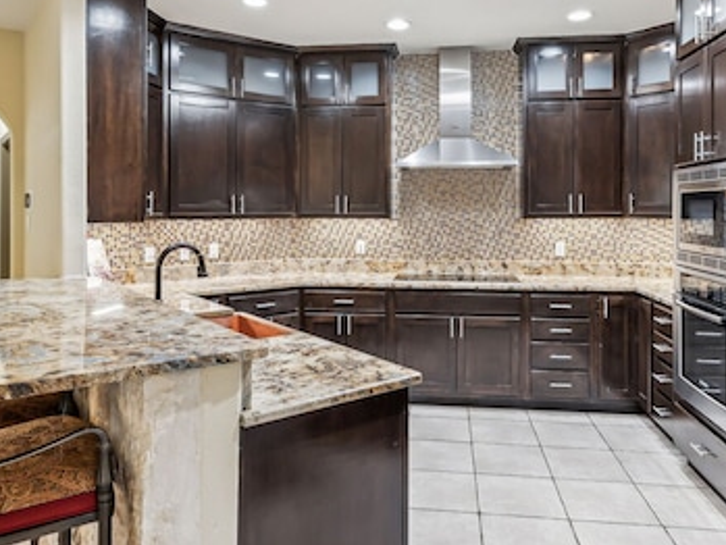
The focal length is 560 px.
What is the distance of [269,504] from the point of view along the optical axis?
1.50 metres

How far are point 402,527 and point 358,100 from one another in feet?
11.7

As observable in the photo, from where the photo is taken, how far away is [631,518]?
9.06 ft

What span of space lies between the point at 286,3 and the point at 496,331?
272 cm

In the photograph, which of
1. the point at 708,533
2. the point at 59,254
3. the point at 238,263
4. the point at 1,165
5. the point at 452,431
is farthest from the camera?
the point at 1,165

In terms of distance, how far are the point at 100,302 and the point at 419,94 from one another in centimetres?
348

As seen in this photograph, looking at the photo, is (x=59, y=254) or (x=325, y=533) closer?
(x=325, y=533)

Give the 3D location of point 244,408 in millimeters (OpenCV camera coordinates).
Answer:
(-292, 330, 1450)

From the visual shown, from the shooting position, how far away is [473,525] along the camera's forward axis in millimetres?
2722

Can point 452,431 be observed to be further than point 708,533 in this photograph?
Yes

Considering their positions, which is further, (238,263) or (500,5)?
(238,263)

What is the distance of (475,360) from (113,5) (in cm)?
333

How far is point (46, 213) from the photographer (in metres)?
3.31

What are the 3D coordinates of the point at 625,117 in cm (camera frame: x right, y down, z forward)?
(204, -121, 418)

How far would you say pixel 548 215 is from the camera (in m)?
4.42

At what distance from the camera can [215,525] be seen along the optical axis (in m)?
1.43

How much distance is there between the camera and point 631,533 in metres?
2.64

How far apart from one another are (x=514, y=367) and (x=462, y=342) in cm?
41

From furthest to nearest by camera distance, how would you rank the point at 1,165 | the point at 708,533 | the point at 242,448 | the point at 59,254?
the point at 1,165 → the point at 59,254 → the point at 708,533 → the point at 242,448

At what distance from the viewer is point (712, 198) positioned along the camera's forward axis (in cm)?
267

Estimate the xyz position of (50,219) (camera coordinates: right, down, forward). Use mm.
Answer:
(-1786, -321, 3254)

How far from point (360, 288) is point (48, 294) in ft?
7.67

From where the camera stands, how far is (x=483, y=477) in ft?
10.4
